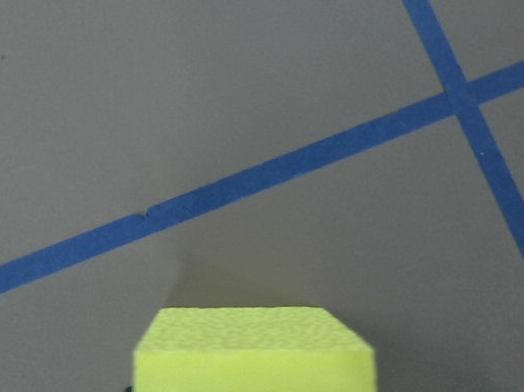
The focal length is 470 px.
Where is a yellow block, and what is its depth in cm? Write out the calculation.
Location: (251, 351)
Opposite edges: (135, 349), (373, 349)
Span in pixels = 373 - 135 = 238 px
Actual span: about 6.0 cm
Depth = focal length * actual span / span in pixels = 470 * 6.0 / 238 = 11.8 cm
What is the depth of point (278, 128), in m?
0.19
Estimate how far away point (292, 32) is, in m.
0.19
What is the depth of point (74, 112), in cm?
19.0
